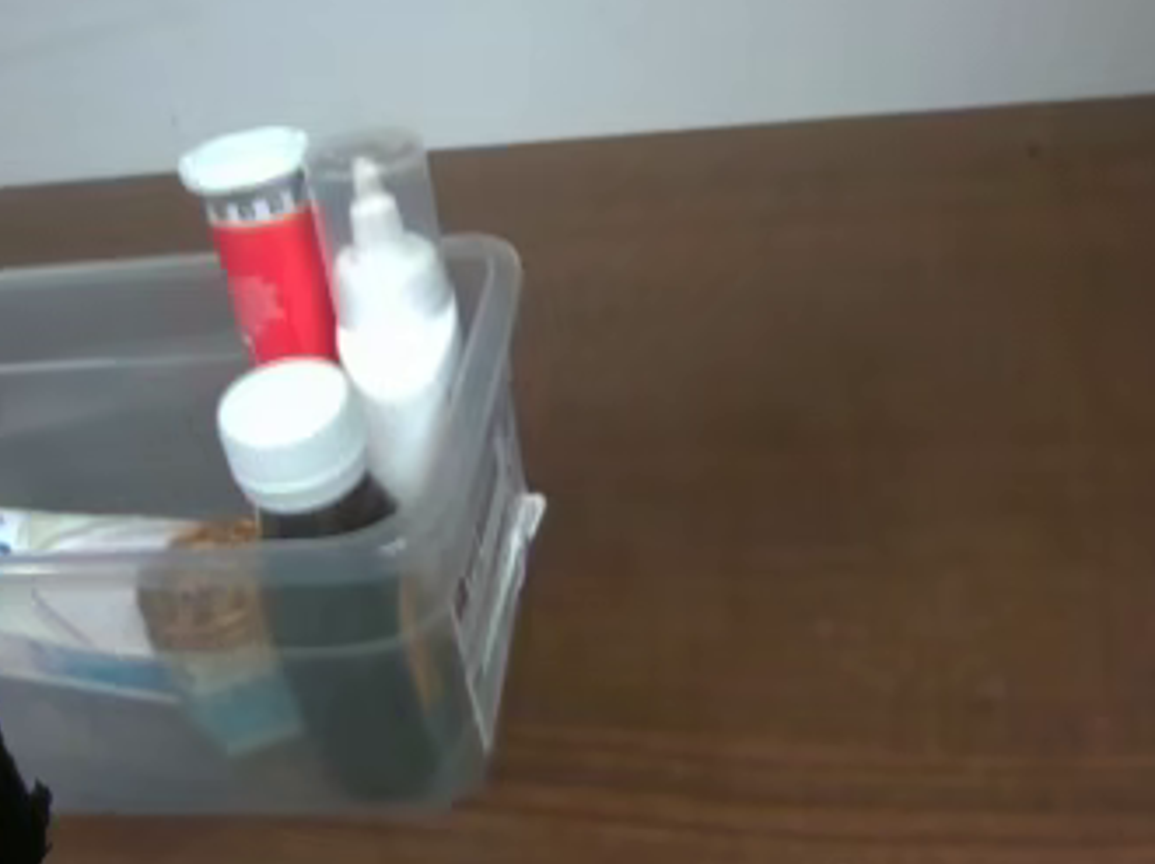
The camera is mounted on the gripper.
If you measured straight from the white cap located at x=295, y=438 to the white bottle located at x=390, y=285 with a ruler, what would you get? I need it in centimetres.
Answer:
5 centimetres.
